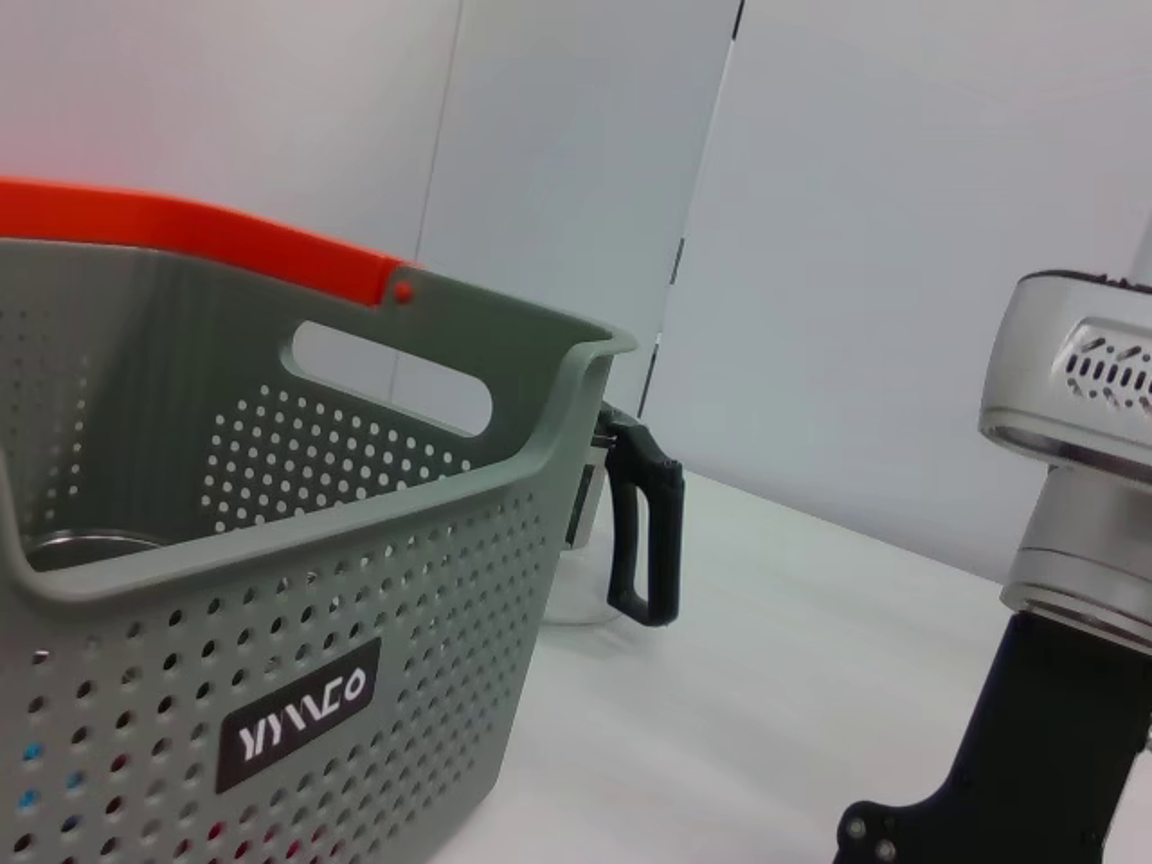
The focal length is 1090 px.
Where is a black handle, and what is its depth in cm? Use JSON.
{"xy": [638, 463], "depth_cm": 58.8}
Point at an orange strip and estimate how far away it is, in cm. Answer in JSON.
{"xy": [38, 211], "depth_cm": 45.0}
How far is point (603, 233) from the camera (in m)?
0.89
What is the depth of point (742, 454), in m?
1.01
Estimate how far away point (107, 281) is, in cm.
48.3
